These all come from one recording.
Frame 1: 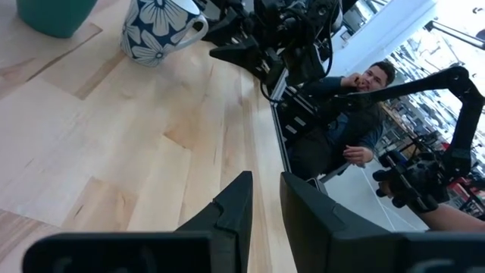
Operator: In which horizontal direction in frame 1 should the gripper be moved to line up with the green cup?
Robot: Left.
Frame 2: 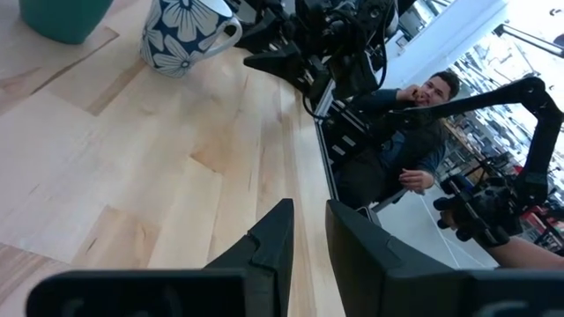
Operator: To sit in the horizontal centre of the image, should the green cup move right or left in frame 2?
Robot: Right.
